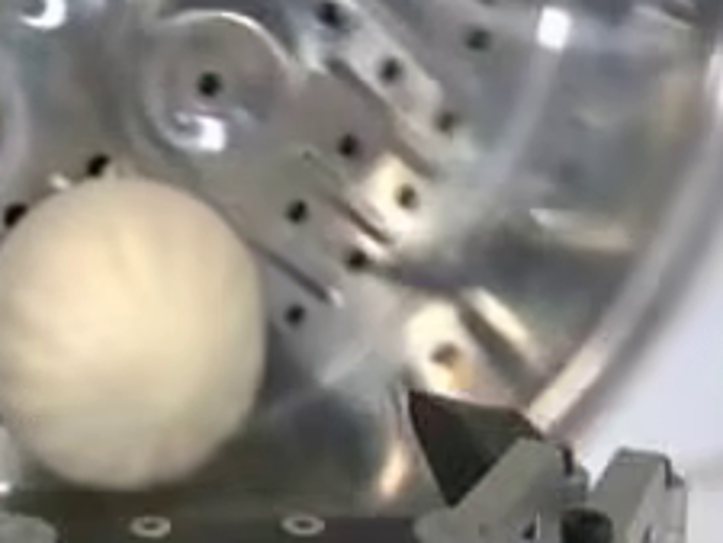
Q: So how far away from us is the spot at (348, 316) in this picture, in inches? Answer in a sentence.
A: The estimated depth of the spot at (348, 316) from the camera is 12.1 in.
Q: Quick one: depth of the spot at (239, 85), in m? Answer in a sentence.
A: The spot at (239, 85) lies at roughly 0.274 m from the camera.
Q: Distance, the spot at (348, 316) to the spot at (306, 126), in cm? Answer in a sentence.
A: The spot at (348, 316) and the spot at (306, 126) sit about 5.6 cm from each other.
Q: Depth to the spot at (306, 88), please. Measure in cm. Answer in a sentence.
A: The spot at (306, 88) appears at a camera distance of 28.4 cm.
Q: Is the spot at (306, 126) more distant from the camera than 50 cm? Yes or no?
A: No.
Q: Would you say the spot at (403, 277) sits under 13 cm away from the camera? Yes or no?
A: No.
